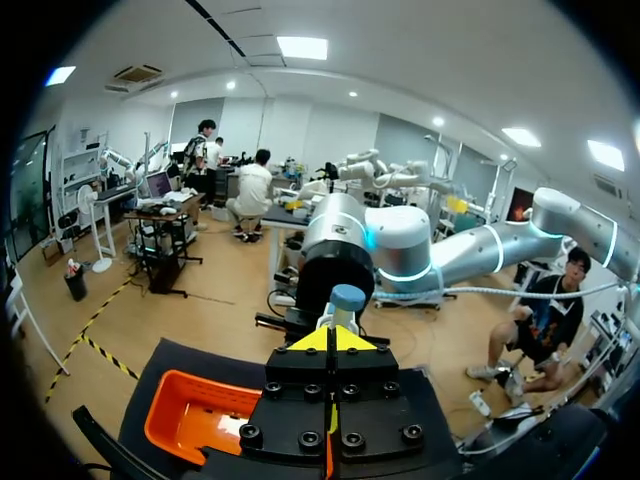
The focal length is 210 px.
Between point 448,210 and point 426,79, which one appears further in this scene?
point 448,210

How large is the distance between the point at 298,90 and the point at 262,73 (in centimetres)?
105.4

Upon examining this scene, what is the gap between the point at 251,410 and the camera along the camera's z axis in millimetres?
292

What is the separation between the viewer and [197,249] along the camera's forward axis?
2.23 metres

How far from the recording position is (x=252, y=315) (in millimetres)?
1549

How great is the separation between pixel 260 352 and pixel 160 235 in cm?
158.7

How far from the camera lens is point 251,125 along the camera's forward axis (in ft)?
13.34

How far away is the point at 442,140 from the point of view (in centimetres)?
444.3

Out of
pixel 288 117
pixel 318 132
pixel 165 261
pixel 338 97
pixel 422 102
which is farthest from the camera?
pixel 318 132

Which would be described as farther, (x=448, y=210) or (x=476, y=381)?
(x=448, y=210)

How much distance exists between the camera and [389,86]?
98.69 inches

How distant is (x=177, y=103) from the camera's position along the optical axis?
340.5cm

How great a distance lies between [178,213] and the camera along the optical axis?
1229 mm

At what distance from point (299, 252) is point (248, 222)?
1051 mm

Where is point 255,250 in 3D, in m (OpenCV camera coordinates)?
(-0.916, -0.001, 2.490)

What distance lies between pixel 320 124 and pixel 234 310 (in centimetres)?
422.2

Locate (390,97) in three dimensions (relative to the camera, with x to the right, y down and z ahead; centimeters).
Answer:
(105.2, -268.7, 290.9)

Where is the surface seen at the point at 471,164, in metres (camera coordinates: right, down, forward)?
(3.946, -2.412, 4.635)

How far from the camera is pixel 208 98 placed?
3.56 m

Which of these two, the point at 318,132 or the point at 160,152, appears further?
the point at 318,132

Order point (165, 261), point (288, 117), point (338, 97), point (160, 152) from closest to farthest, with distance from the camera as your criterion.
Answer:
point (165, 261), point (160, 152), point (338, 97), point (288, 117)

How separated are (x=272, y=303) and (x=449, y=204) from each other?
4093 millimetres

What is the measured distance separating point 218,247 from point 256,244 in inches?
19.69
